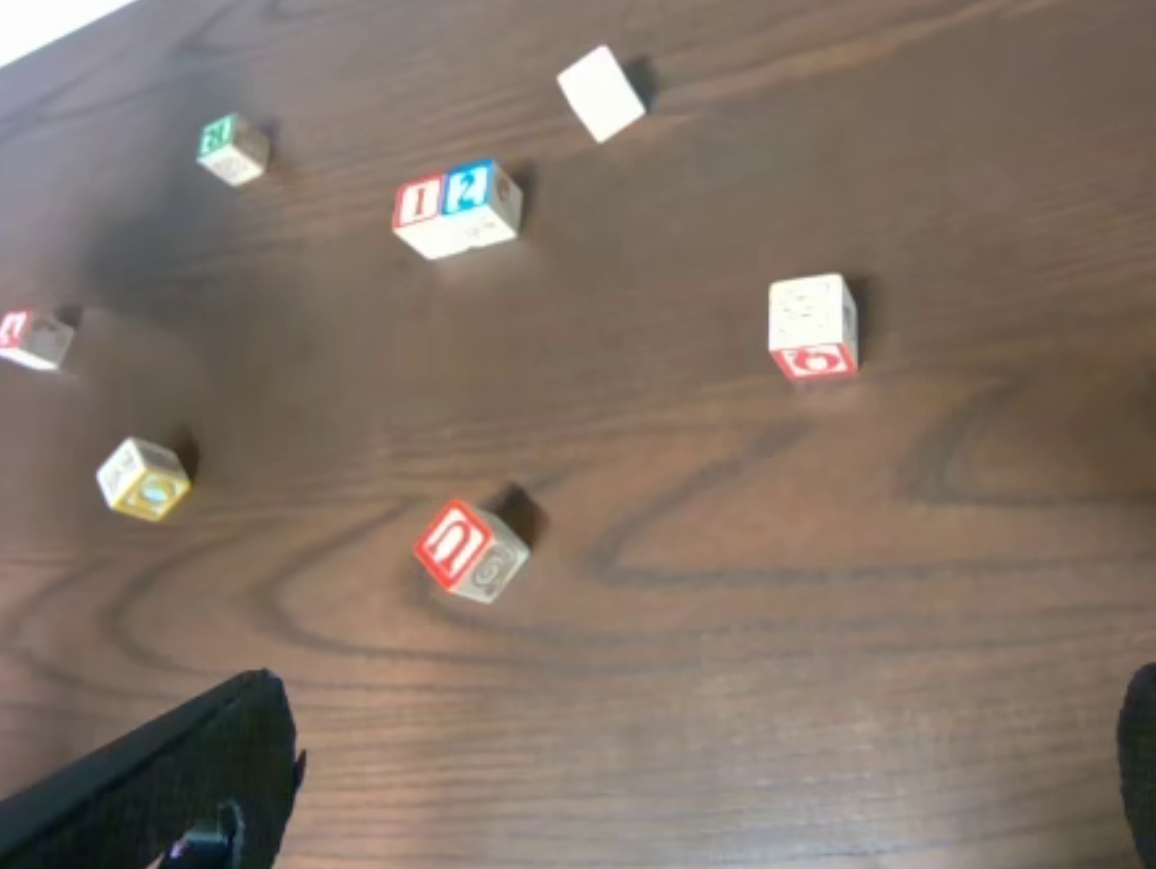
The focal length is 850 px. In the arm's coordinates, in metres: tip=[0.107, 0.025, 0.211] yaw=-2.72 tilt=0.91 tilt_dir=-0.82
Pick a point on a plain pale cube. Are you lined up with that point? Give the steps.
Plain pale cube: pixel (605, 100)
Going straight down, the gripper lands at: (951, 774)
Gap right in the picture ~ -0.135 m
Gap up in the picture ~ 0.322 m
Picture right, in the arm's axes = (cos(yaw), sin(yaw)) = (cos(-2.72), sin(-2.72)) = (-0.912, -0.409)
Picture up, in the arm's axes = (-sin(yaw), cos(yaw)) = (0.409, -0.912)
Move = gap right * picture right + gap up * picture up = -0.135 * (-0.912, -0.409) + 0.322 * (0.409, -0.912) = (0.255, -0.238) m
New position = tip + move = (0.107, 0.025) + (0.255, -0.238) = (0.362, -0.213) m
Distance to move = sqrt(0.255**2 + (-0.238)**2) = 0.349 m
Lined up (within 0.02 m)? 0.349 >= 0.02, so no
